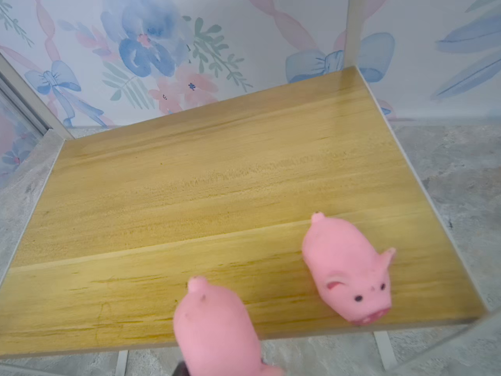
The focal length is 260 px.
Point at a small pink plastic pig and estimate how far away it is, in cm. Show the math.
Position in the image: (348, 267)
Endpoints: (326, 303), (365, 237)
Apparent size = sqrt((365 - 326)**2 + (303 - 237)**2) = 77 px
Physical size ~ 3.3 cm
Distance from the camera = focal length * physical size / apparent size = 260 * 3.3 / 77 = 11.1 cm
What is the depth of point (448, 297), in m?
0.120
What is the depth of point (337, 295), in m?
0.114
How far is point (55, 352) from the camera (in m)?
0.158
